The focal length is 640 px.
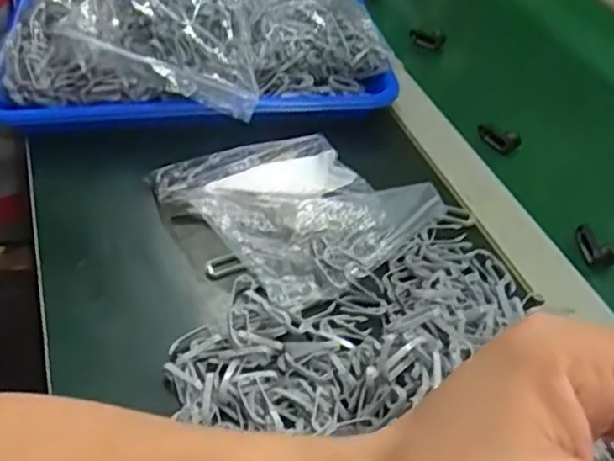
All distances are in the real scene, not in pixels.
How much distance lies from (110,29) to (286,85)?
0.141 meters

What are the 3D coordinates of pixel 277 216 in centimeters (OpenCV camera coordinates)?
(-1.9, -0.9, 42.4)

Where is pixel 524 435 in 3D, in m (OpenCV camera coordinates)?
(0.064, 0.060, 0.188)

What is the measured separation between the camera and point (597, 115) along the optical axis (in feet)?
2.638

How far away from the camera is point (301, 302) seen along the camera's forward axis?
399 millimetres

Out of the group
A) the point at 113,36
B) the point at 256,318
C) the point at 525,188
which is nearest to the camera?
the point at 256,318

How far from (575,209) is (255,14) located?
1.873ft

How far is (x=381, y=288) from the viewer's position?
0.408 metres

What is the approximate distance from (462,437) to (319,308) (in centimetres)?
20.7

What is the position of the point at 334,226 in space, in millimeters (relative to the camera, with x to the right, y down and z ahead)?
(18, -2, 420)

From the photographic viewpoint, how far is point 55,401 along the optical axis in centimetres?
29.3

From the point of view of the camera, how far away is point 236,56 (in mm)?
495

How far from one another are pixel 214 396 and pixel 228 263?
0.104m

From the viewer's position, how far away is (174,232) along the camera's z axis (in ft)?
1.519

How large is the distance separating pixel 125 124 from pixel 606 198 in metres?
0.671

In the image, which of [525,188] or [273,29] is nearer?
[273,29]

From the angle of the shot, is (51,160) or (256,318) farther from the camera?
(51,160)

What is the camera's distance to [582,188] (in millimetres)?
865

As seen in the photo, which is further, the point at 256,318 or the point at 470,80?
the point at 470,80

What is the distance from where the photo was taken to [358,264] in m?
0.407

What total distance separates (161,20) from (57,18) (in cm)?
8.4

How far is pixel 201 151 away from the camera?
0.475m

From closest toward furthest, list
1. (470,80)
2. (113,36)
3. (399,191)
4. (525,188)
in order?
(399,191) < (113,36) < (470,80) < (525,188)
